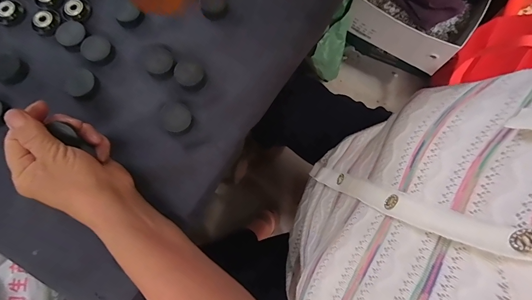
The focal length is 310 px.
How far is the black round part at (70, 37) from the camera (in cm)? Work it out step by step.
Endpoints: (79, 22), (62, 45)
Physical size ~ 3.4 cm
Size in the image = sqrt((79 - 62)**2 + (45 - 22)**2) = 29 px
Distance from the camera = focal length * physical size / size in the image = 310 * 3.4 / 29 = 36.3 cm
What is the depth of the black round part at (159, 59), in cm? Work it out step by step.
Endpoints: (143, 61), (174, 61)
Physical size ~ 3.5 cm
Size in the image = 174 - 143 = 31 px
Distance from the camera = focal length * physical size / size in the image = 310 * 3.5 / 31 = 35.0 cm
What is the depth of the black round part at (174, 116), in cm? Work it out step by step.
Endpoints: (160, 117), (192, 117)
Physical size ~ 3.3 cm
Size in the image = 192 - 160 = 32 px
Distance from the camera = focal length * physical size / size in the image = 310 * 3.3 / 32 = 32.0 cm
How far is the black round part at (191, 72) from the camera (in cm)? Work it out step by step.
Endpoints: (173, 74), (205, 74)
Physical size ~ 3.6 cm
Size in the image = 205 - 173 = 32 px
Distance from the camera = focal length * physical size / size in the image = 310 * 3.6 / 32 = 34.9 cm
